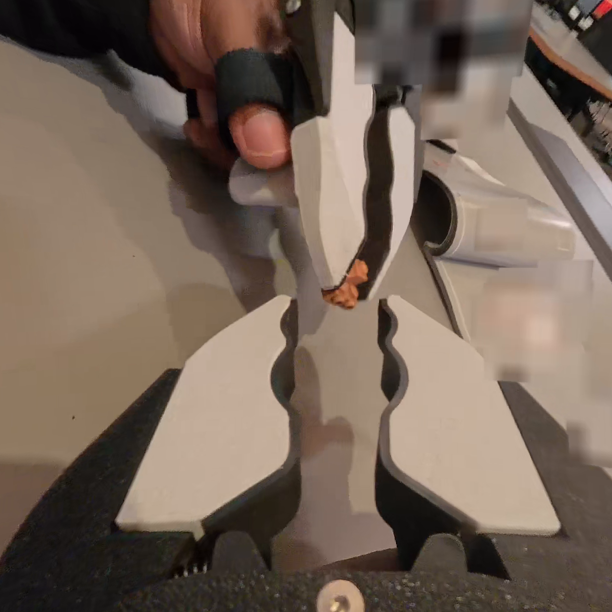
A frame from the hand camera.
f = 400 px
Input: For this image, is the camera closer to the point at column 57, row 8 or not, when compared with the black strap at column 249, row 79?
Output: no
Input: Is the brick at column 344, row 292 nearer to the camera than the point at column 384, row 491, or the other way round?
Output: It looks like the point at column 384, row 491 is nearer.
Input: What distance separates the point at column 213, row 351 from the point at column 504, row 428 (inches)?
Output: About 2.7 in apart.
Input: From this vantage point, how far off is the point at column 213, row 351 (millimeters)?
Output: It's 101 mm away.
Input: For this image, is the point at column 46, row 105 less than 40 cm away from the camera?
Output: yes
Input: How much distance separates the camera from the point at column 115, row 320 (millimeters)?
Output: Depth: 167 mm.
